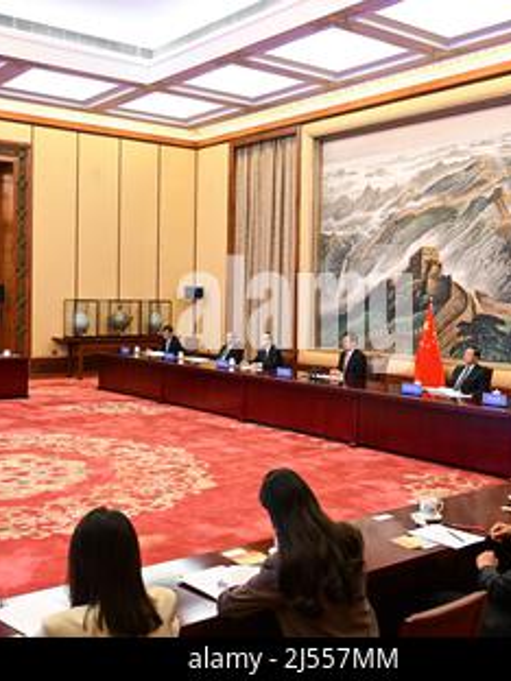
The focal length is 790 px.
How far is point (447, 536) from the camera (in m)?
3.090
